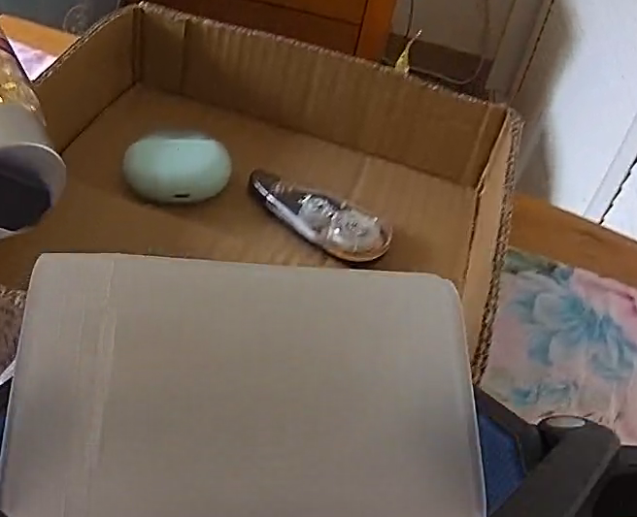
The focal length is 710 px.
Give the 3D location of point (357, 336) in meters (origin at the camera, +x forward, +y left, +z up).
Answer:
(0.115, -0.006, -0.012)

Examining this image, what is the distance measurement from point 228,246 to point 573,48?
1.044m

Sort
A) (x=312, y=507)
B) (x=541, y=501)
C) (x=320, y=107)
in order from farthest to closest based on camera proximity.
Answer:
(x=320, y=107), (x=312, y=507), (x=541, y=501)

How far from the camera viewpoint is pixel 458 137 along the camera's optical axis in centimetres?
43.5

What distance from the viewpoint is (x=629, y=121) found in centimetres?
88.2

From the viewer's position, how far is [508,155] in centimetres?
38.2

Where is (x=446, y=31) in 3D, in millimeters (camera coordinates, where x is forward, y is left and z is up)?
(1586, -299, 514)

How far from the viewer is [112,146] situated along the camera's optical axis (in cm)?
41.6

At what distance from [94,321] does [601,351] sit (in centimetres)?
34.8

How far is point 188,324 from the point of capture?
0.107 meters

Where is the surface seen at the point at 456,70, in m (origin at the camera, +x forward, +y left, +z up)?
(1.646, -0.331, 0.438)

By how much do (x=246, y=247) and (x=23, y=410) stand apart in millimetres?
282

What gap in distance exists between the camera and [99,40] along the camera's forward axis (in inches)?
15.84

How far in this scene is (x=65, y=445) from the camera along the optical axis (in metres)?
0.096

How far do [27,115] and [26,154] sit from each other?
1.4 centimetres

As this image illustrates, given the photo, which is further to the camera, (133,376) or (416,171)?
(416,171)

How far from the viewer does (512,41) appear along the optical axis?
1546 millimetres

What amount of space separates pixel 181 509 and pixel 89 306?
0.111ft

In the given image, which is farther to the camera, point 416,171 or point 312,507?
point 416,171

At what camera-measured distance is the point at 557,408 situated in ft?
1.173

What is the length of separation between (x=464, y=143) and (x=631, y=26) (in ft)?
2.177

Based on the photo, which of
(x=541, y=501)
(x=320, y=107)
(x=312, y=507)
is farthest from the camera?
(x=320, y=107)

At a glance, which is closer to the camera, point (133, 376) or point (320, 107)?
point (133, 376)
